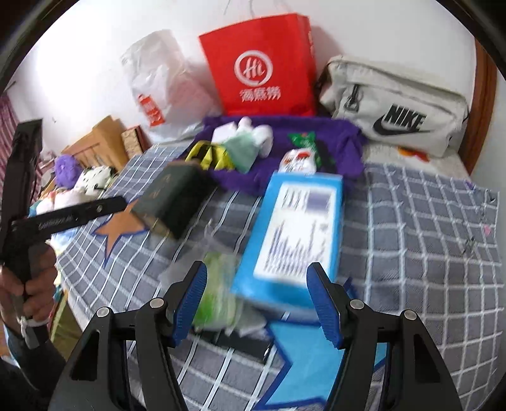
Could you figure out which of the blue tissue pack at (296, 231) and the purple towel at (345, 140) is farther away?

The purple towel

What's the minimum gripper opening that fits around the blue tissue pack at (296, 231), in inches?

About 3.5 in

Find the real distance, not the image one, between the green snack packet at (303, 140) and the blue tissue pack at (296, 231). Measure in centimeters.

About 25.1 cm

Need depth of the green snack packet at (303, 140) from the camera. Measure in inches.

About 14.3 in

